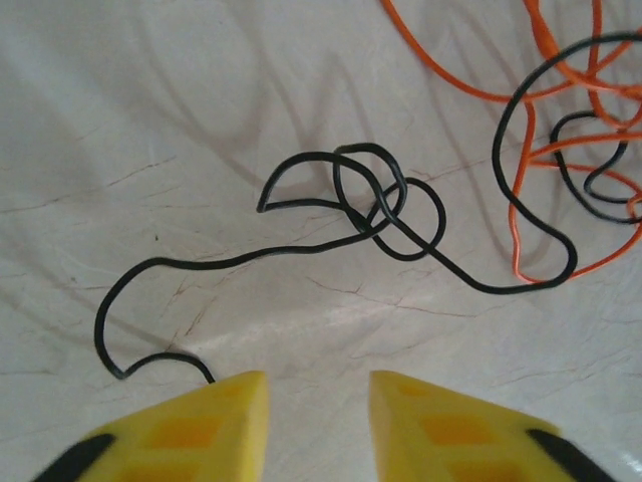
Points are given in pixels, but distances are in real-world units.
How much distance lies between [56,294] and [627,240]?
18.1cm

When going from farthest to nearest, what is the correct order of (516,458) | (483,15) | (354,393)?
(354,393) > (483,15) > (516,458)

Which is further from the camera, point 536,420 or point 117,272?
point 117,272

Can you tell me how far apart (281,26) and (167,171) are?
0.043 meters

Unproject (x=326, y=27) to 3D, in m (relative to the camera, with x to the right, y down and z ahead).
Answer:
(0.003, -0.052, 0.094)

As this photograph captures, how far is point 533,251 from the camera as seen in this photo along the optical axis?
0.130 m

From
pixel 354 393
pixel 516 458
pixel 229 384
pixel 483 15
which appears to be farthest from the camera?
pixel 354 393

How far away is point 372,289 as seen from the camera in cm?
11.8

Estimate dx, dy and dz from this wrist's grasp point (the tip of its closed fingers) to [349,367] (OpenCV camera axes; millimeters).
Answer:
(10, 4, 31)

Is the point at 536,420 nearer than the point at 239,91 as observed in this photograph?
Yes

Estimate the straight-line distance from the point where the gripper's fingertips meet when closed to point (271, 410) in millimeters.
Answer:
35

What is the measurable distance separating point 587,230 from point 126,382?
6.02 inches

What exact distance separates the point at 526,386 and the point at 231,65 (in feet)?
0.487

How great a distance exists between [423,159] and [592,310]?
0.094m

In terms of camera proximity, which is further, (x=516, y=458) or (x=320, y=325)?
(x=320, y=325)

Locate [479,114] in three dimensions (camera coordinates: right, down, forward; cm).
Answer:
(4.7, -3.6, 11.1)

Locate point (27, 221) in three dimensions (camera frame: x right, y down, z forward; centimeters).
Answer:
(-6.6, -0.5, 8.9)

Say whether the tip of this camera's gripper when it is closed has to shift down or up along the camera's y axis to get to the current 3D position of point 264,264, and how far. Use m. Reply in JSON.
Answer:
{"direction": "up", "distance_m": 0.029}

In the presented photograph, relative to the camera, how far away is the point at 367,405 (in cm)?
13.0

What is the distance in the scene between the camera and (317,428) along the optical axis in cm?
12.7

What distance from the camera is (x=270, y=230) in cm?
10.5

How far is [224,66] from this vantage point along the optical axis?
0.299 ft

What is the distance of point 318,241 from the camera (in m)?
0.109

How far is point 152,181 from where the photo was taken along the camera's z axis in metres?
0.094

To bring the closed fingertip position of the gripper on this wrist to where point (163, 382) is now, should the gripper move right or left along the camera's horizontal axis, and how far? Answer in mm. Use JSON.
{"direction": "left", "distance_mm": 43}

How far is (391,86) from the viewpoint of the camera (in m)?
0.102

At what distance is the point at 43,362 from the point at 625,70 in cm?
18.5
